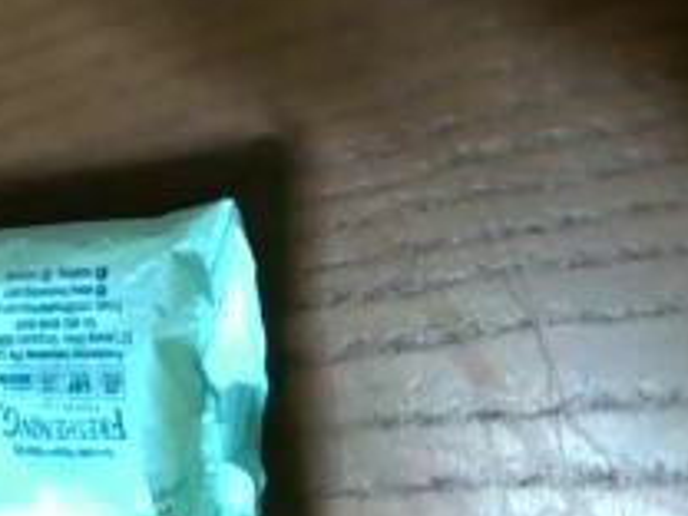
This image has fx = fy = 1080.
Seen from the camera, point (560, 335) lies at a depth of 0.140 m.
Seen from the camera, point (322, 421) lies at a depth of 0.154 m.
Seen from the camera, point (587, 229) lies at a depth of 0.135 m.
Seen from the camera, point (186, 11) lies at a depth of 0.144 m.
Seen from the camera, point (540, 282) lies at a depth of 0.138 m.
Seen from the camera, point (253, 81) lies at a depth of 0.143 m.
